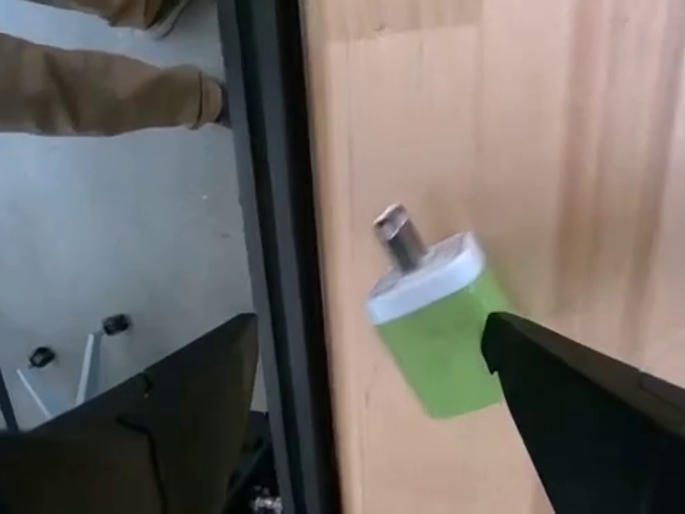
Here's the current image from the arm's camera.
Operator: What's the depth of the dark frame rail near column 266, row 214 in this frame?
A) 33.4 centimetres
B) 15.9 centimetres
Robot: B
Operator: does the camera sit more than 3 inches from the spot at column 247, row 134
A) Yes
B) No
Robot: A
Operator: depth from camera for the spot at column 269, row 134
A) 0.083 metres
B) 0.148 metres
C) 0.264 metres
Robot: B
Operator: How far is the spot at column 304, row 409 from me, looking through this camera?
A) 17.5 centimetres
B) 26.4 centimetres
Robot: A
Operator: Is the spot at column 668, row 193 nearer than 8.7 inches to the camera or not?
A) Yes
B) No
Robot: A
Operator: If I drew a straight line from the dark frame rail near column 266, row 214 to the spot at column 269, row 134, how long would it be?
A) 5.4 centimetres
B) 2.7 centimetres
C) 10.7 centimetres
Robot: B
